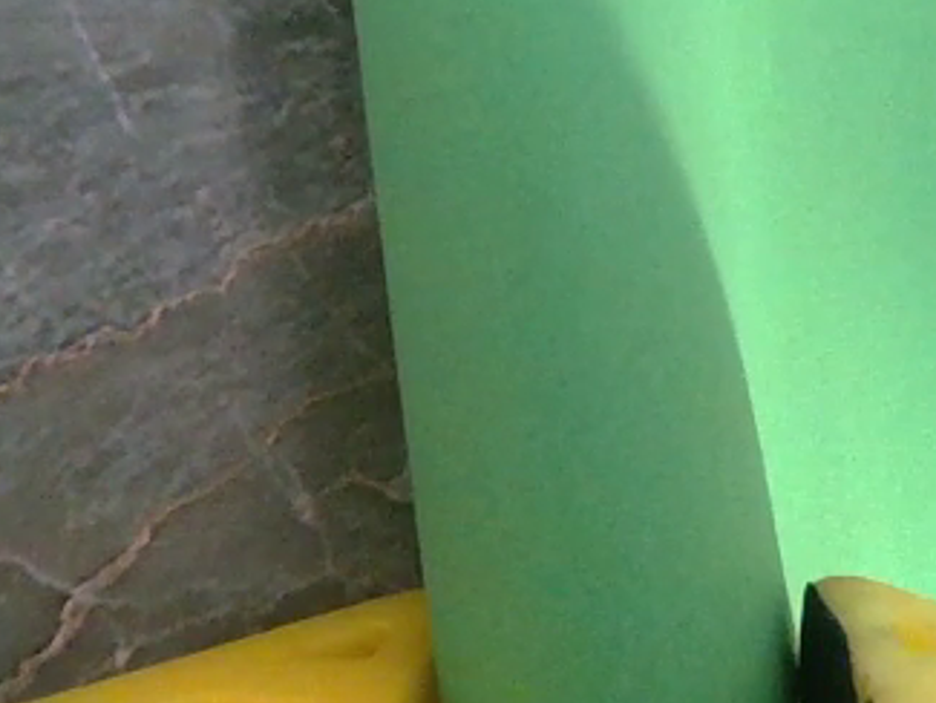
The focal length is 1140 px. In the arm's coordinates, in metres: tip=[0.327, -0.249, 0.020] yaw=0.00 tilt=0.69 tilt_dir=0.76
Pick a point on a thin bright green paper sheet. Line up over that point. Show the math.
Thin bright green paper sheet: at (793, 404)
Where the gripper would land: (616, 641)
Error right in the image ≈ 0.020 m
Error up in the image ≈ 0.017 m
Image right, in the arm's axes = (cos(yaw), sin(yaw)) = (cos(0.00), sin(0.00)) = (1.000, 0.000)
Image up, in the arm's axes = (-sin(yaw), cos(yaw)) = (0.000, 1.000)
Move = error right * image right + error up * image up = 0.020 * (1.000, 0.000) + 0.017 * (0.000, 1.000) = (0.020, 0.017) m
Goal = tip + move = (0.327, -0.249) + (0.020, 0.017) = (0.347, -0.232) m
Distance to move = sqrt(0.020^2 + 0.017^2) = 0.026 m
Already lined up (within 0.02 m)? 0.026 >= 0.02, so no
